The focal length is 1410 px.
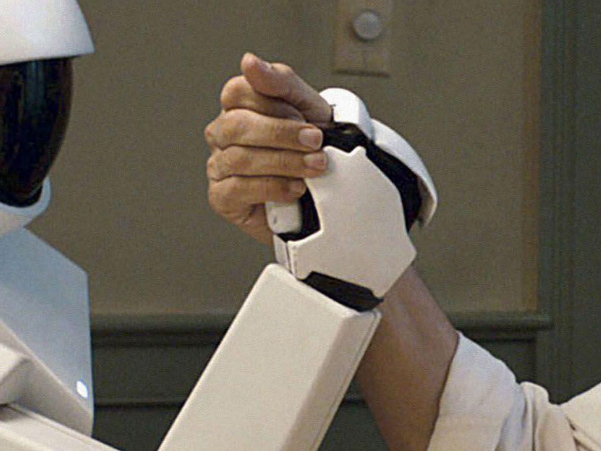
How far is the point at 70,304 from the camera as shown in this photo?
147 centimetres

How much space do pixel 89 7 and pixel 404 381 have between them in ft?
3.17

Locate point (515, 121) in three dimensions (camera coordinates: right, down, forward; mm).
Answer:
(350, -169, 2303)

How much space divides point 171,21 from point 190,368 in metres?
0.52

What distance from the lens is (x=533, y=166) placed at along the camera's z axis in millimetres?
2310

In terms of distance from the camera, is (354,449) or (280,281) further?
(354,449)

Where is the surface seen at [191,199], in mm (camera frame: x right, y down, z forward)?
(-162, -37, 2143)

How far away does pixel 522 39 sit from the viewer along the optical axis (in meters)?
2.31

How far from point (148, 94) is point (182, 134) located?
0.08m

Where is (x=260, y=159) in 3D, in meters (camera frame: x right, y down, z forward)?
(-0.03, -0.06, 1.22)

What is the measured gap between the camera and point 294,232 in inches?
47.8

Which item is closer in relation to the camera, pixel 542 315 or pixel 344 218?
pixel 344 218

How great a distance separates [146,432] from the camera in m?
2.11

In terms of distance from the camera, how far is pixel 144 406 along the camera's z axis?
2.11 meters

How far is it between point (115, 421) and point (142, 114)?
46 centimetres

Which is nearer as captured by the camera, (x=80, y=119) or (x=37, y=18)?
(x=37, y=18)

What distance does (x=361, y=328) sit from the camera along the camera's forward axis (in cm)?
120

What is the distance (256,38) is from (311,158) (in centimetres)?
100

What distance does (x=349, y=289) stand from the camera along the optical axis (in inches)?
47.5

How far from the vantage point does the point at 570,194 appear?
7.56 ft

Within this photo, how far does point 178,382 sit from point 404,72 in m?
0.60
